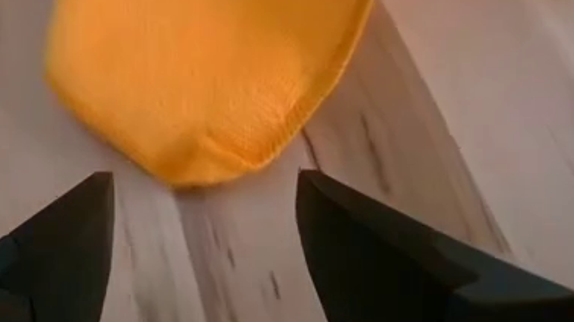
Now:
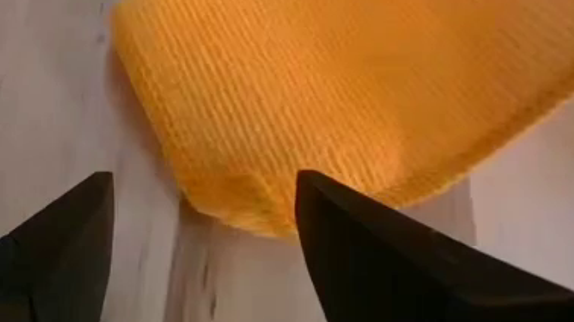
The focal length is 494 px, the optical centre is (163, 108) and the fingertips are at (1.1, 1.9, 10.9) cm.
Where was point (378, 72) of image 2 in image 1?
out of view
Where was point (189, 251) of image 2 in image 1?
[195, 222]
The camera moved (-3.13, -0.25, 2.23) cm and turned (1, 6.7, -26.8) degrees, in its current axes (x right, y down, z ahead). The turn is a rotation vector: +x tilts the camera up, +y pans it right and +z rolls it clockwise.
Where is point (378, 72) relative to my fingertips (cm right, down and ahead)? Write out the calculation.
Match in image 1: out of view, so can't triangulate
Depth ≈ 13.9 cm
Right of the camera = (x - centre x) × depth / focal length = (378 - 163) × 13.9 / 494 = 6.0 cm
Down from the camera = (y - centre y) × depth / focal length = (72 - 108) × 13.9 / 494 = -1.0 cm
Offset = (right, down, depth) - fingertips = (6.0, -1.0, 13.9) - (1.1, 1.9, 10.9) = (4.9, -2.9, 3.0) cm
Between the fingers? no
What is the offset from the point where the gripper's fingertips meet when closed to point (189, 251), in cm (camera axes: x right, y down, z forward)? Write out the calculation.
Match in image 1: (195, 222)
Lens distortion: small
Without the rotation = (195, 222) rotated by (-1, -6.7, 26.8) degrees = (82, 220)
Shift in x = 82 - 189 = -107 px
Pixels from centre = 82 - 163 = -81 px
Depth = (focal length × move right - pixels from centre × move ahead) / shift = (494 × (-3.13) - (-81) × 2.23) / (-107) = (-1546.22 - (-180.63)) / (-107) = -1365.59 / (-107) = 12.8 cm
Right of the camera = (x - centre x) × depth / focal length = (189 - 163) × 12.8 / 494 = 0.7 cm
Down from the camera = (y - centre y) × depth / focal length = (251 - 108) × 12.8 / 494 = 3.7 cm
Offset = (right, down, depth) - fingertips = (0.7, 3.7, 12.8) - (1.1, 1.9, 10.9) = (-0.4, 1.8, 1.9) cm
Between the fingers? no
